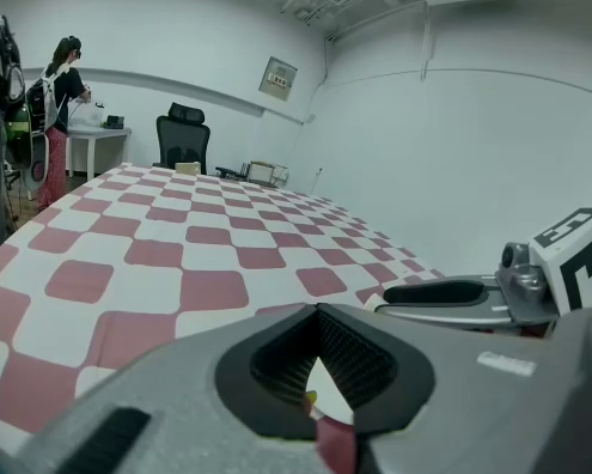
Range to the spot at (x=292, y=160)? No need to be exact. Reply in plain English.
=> Somewhere near 276cm.
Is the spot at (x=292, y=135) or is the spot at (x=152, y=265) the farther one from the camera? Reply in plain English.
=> The spot at (x=292, y=135) lies farther out.
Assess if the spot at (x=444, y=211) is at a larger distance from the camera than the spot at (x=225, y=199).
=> Yes.
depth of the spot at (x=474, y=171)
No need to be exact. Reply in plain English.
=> Estimated at 83cm.
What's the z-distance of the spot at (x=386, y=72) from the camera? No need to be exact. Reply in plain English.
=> It's about 133cm away.
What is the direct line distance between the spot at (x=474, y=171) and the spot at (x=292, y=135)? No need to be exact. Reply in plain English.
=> ~247cm
